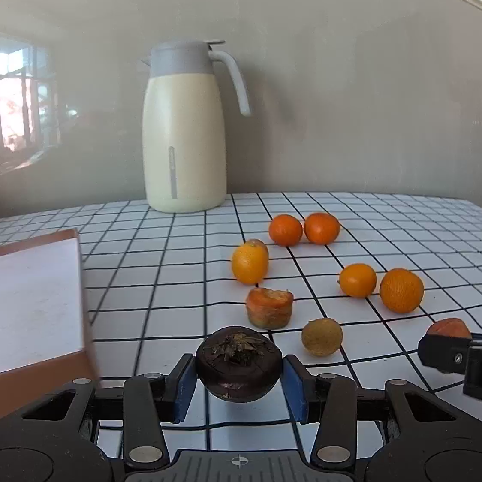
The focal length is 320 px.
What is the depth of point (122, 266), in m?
0.335
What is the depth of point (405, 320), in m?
0.244
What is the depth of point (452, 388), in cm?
17.4
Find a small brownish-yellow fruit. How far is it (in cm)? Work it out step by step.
Position in the image: (322, 335)
Endpoints: (317, 319), (327, 355)
Size in pixels = sqrt((327 - 317)^2 + (355 - 319)^2) = 37 px
True size ≈ 2.5 cm
Depth = focal length * true size / size in pixels = 320 * 2.5 / 37 = 21.6 cm
